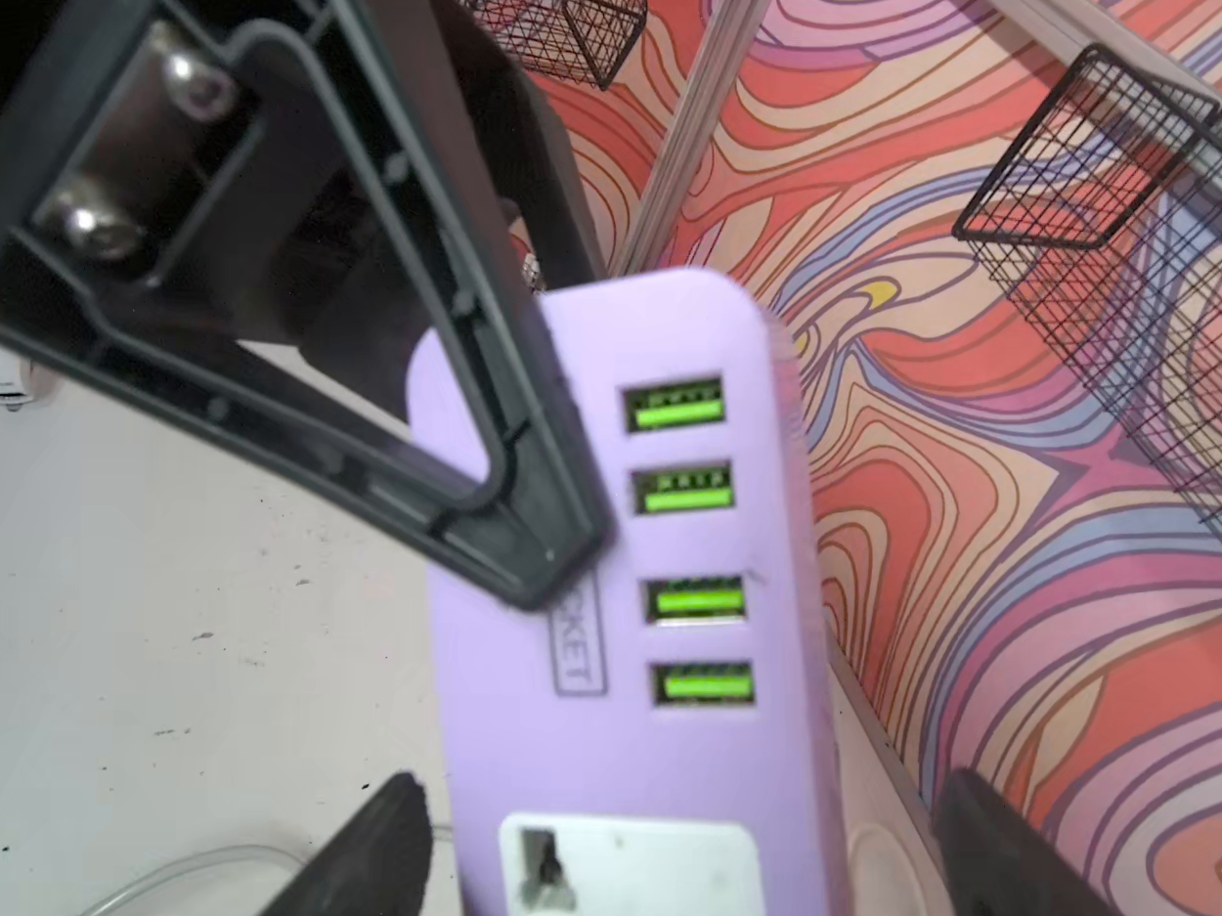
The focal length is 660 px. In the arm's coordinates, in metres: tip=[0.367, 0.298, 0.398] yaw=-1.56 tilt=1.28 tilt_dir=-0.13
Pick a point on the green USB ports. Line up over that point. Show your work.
Green USB ports: pixel (688, 600)
Going straight down, the gripper lands at: (680, 809)
Error right in the image ~ -0.012 m
Error up in the image ~ 0.014 m
Image right, in the arm's axes = (cos(yaw), sin(yaw)) = (cos(-1.56), sin(-1.56)) = (0.011, -1.000)
Image up, in the arm's axes = (-sin(yaw), cos(yaw)) = (1.000, 0.011)
Move = error right * image right + error up * image up = -0.012 * (0.011, -1.000) + 0.014 * (1.000, 0.011) = (0.014, 0.012) m
Goal = tip + move = (0.367, 0.298) + (0.014, 0.012) = (0.381, 0.310) m
Length of the move = sqrt(0.014**2 + 0.012**2) = 0.018 m
Lined up to begin with (within 0.02 m)? 0.018 < 0.02, so yes
